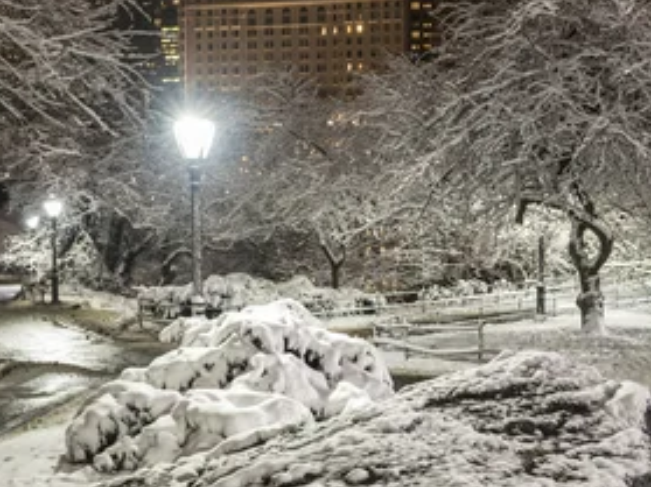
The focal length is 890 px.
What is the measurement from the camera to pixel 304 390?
8.95 meters

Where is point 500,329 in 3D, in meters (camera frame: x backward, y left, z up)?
(-19.72, -3.90, -1.91)

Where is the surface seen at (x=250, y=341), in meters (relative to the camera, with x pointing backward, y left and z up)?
(-9.26, 0.76, -1.00)

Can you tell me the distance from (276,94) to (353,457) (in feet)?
109

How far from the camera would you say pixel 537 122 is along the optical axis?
54.5 feet

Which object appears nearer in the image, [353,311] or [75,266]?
[353,311]

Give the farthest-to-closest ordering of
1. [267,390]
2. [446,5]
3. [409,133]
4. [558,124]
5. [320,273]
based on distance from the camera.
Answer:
1. [320,273]
2. [446,5]
3. [409,133]
4. [558,124]
5. [267,390]

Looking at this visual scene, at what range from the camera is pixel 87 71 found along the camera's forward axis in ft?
44.0

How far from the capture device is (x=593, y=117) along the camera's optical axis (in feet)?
51.5

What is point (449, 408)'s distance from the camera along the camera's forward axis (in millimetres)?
7027

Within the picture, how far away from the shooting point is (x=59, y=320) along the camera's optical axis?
88.3ft

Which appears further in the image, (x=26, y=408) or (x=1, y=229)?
(x=1, y=229)

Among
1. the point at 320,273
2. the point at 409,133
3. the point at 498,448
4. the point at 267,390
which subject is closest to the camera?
the point at 498,448

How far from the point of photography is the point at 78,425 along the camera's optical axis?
8598 millimetres

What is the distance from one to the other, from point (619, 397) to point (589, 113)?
10947mm

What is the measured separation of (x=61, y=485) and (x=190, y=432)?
3.78 ft

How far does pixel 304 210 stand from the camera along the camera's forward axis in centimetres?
3193

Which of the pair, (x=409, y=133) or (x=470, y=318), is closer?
(x=409, y=133)

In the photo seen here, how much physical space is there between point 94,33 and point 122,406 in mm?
7266

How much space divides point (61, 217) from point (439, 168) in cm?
2457

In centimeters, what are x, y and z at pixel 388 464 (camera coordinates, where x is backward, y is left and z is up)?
(-609, -43, -150)

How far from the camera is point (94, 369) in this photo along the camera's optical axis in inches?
658

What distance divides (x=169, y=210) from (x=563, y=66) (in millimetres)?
22504
